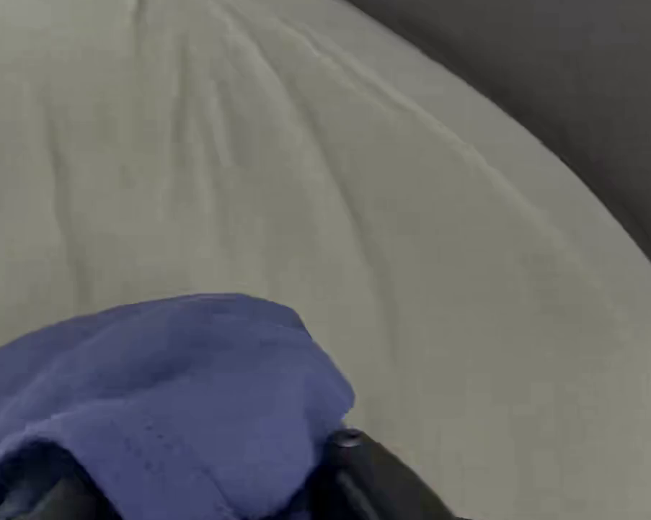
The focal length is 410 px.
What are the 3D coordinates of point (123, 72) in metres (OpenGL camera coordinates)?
(-0.205, 0.199, -0.363)

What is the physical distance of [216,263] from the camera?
257 millimetres

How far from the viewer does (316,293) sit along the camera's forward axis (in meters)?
0.27

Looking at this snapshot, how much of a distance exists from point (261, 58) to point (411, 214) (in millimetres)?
279

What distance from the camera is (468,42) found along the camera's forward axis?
60.5 centimetres

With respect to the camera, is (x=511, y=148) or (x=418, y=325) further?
(x=511, y=148)

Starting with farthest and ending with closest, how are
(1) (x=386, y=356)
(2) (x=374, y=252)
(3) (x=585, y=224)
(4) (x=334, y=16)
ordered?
(4) (x=334, y=16) → (3) (x=585, y=224) → (2) (x=374, y=252) → (1) (x=386, y=356)

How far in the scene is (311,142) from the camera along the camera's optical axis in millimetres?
379

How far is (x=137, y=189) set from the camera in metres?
0.27

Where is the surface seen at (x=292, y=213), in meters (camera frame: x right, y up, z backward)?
(-0.025, 0.035, -0.310)

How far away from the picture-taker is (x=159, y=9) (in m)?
0.49

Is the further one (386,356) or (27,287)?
(386,356)

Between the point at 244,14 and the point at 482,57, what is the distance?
1.291 ft

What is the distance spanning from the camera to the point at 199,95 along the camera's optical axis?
0.37 m

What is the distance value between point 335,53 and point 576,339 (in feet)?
1.54

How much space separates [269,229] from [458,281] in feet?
0.52

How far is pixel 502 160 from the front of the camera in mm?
493

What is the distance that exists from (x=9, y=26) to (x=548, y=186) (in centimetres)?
75.2

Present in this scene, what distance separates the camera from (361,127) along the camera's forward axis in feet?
1.40

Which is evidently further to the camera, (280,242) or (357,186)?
(357,186)

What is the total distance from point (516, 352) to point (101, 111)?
40.5cm

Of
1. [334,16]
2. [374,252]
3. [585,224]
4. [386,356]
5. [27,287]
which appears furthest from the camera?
[334,16]

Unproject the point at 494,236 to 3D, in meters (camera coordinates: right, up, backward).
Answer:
(0.165, 0.021, -0.382)
